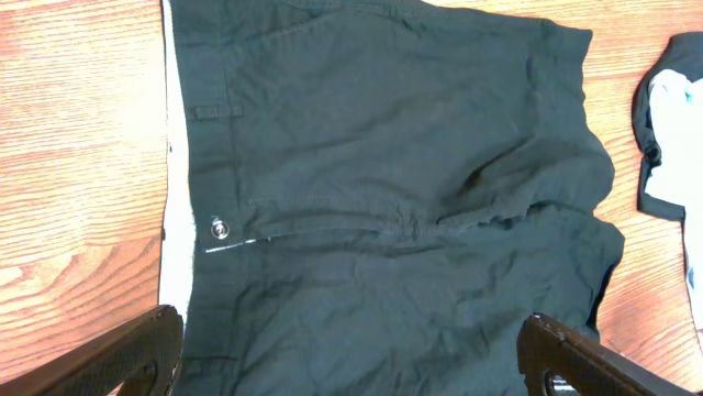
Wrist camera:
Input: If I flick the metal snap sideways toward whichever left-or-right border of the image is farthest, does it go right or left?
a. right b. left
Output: a
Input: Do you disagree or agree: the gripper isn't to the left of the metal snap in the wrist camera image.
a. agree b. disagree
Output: a
